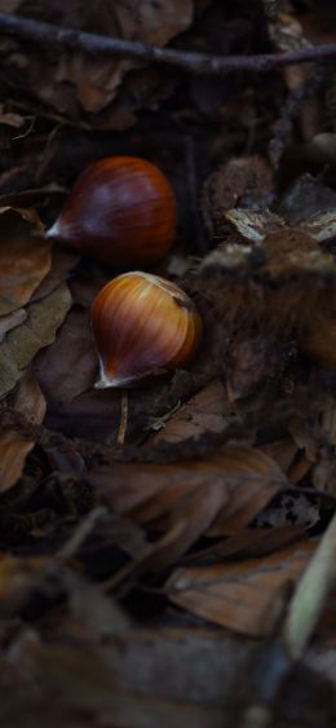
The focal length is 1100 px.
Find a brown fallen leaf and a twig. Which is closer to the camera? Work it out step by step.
Brown fallen leaf: pixel (189, 481), depth ≈ 22.6 cm
Twig: pixel (123, 419), depth ≈ 26.1 cm
Depths: 22.6 < 26.1
Closer: brown fallen leaf
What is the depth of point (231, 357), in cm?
24.8
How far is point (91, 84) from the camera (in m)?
0.296
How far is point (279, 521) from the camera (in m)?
0.235
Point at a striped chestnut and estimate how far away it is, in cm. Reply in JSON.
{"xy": [119, 212], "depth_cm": 27.9}
